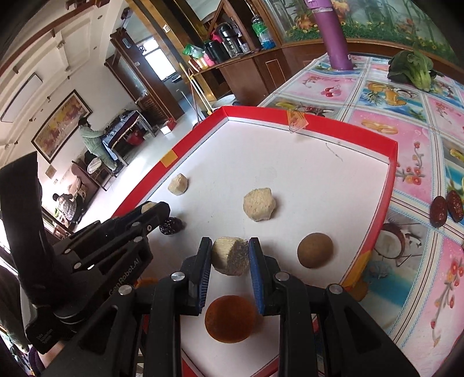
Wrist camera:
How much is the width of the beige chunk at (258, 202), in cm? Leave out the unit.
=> 2.7
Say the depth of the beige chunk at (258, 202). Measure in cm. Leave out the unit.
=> 14.1
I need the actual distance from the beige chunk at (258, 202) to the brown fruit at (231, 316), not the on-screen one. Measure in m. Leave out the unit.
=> 0.087
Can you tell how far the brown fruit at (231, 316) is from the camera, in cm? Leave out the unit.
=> 9.0
